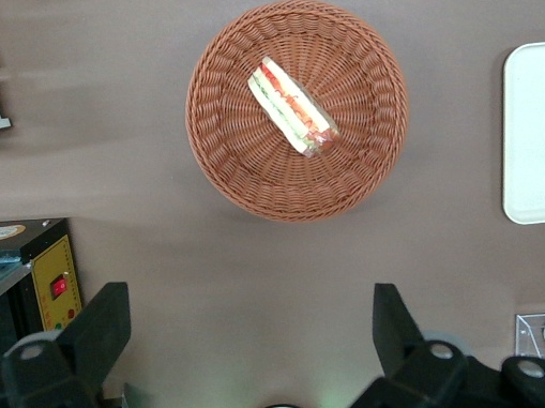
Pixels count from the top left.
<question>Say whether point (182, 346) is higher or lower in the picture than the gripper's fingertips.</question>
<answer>lower</answer>
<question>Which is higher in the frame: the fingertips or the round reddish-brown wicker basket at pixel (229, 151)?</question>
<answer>the round reddish-brown wicker basket at pixel (229, 151)</answer>
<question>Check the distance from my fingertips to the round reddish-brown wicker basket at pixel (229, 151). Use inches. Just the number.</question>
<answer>17.5</answer>
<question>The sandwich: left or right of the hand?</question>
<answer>right</answer>
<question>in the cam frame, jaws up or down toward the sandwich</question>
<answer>up</answer>
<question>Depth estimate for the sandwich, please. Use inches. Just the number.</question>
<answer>19.8</answer>
